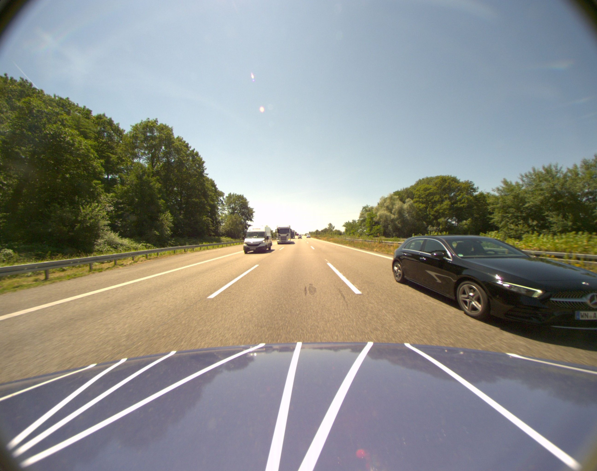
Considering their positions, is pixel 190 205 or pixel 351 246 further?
pixel 190 205

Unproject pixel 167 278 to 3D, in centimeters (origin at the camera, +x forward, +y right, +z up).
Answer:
(884, -560, -171)

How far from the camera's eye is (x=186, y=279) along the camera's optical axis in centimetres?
856

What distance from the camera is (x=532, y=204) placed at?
2868cm

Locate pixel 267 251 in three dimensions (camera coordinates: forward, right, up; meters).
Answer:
(22.63, -3.49, -1.42)

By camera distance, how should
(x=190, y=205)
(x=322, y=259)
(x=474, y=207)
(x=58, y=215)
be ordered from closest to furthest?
(x=322, y=259), (x=58, y=215), (x=190, y=205), (x=474, y=207)

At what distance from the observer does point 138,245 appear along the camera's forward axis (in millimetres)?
30501

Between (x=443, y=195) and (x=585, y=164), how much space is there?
52.7m

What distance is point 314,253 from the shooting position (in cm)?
1841

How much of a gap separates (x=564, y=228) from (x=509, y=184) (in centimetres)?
1063

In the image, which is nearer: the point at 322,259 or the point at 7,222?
the point at 322,259

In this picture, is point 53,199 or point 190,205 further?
point 190,205

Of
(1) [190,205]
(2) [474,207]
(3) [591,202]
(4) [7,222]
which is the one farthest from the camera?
(2) [474,207]

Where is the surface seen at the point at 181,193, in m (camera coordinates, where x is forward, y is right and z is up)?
(54.82, -30.90, 11.55)

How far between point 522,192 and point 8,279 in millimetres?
49551

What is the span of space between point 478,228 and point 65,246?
9780 centimetres

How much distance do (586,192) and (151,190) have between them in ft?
203

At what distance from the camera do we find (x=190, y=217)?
180ft

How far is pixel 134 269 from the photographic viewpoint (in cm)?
1195

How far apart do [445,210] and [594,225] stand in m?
50.3

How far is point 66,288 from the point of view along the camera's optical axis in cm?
748

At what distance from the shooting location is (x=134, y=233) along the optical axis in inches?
1405

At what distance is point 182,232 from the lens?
151ft
